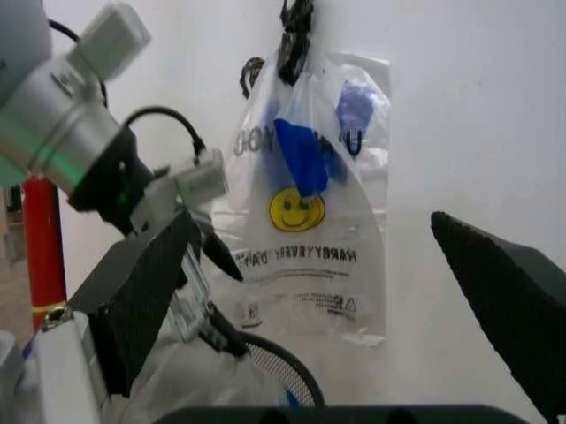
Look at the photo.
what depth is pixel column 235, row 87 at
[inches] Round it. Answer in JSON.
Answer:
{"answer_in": 21}
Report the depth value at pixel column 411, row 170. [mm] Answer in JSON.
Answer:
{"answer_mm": 416}
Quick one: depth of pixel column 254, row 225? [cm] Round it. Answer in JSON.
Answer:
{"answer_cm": 44}
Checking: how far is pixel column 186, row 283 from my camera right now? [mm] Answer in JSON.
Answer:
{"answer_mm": 254}
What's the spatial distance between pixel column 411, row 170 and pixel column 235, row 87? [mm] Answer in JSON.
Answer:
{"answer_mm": 329}
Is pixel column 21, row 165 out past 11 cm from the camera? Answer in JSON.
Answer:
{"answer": true}
